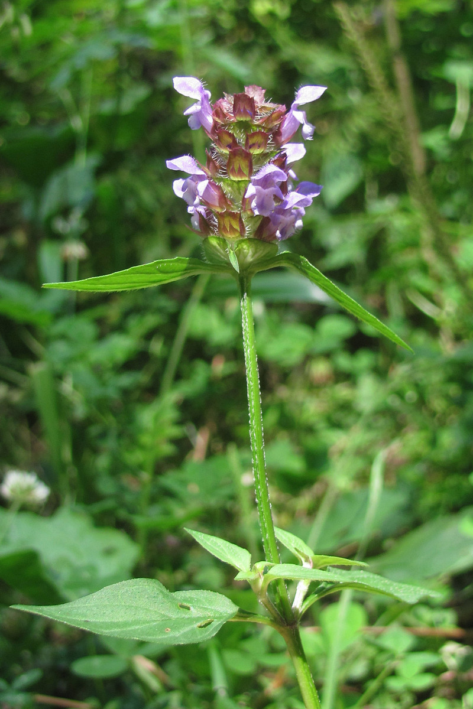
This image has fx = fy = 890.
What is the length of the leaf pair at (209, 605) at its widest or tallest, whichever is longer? 74 millimeters
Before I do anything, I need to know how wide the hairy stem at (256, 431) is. 2 millimeters
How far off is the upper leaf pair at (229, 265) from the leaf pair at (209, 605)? 69 millimeters
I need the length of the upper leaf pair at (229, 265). 75 millimeters
